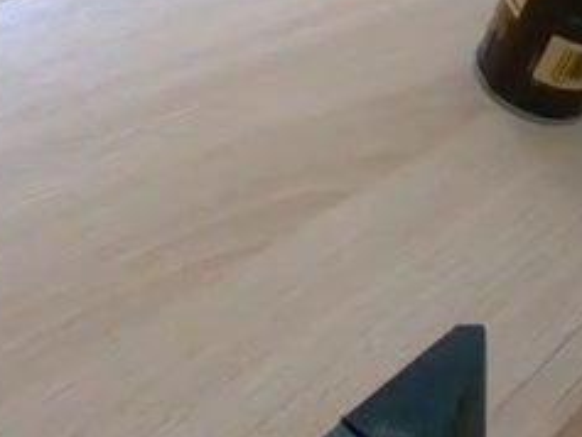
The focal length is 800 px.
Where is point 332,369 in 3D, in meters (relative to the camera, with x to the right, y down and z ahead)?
(0.012, 0.040, 0.214)

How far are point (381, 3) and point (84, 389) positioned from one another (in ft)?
0.58

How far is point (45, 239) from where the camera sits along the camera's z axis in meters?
0.23

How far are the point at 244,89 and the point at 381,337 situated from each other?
0.313 ft

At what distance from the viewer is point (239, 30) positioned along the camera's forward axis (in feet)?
0.92

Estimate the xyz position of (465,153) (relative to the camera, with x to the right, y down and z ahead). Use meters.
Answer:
(0.059, -0.022, 0.266)

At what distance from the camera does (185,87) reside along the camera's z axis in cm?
26.3

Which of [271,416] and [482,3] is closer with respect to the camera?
[271,416]

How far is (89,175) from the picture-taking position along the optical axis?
23.9 cm

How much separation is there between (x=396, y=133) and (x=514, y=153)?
0.140 ft

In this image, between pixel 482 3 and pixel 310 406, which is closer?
pixel 310 406

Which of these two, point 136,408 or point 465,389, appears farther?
point 136,408

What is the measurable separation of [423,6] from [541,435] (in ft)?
0.69

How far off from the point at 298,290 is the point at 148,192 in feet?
0.17

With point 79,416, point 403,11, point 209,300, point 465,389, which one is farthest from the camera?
point 403,11

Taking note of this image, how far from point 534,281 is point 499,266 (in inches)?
0.47

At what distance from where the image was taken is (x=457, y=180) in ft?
0.85

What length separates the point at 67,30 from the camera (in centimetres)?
26.9

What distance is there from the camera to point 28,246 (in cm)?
22.3

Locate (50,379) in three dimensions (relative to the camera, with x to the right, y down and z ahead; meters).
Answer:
(-0.054, 0.038, 0.204)

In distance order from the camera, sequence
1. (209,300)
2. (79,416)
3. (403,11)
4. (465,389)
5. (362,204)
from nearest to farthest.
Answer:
1. (465,389)
2. (79,416)
3. (209,300)
4. (362,204)
5. (403,11)

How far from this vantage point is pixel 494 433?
0.36 metres

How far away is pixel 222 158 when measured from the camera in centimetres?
24.9
